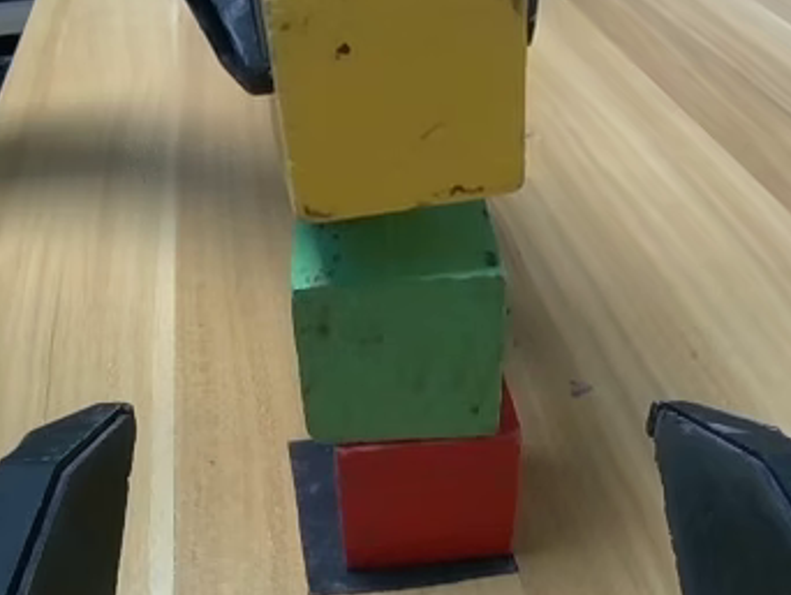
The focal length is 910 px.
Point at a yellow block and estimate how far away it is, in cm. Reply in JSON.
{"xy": [398, 24], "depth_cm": 13.7}
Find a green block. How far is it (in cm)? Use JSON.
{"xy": [398, 295], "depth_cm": 16.5}
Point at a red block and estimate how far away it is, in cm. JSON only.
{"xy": [419, 498], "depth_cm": 19.6}
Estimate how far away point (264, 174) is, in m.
0.364
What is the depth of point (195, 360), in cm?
27.5
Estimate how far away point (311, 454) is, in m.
0.242
